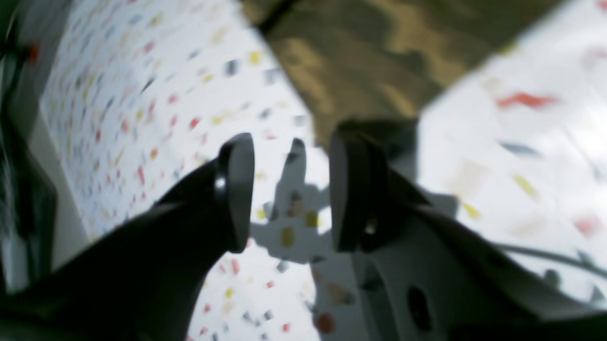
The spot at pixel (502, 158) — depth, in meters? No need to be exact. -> 0.14 m
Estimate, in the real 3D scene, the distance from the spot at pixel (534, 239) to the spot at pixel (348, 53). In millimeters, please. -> 140 mm
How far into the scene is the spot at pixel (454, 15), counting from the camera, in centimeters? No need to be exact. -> 14 cm
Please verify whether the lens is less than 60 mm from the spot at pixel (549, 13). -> No
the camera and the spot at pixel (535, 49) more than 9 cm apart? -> Yes
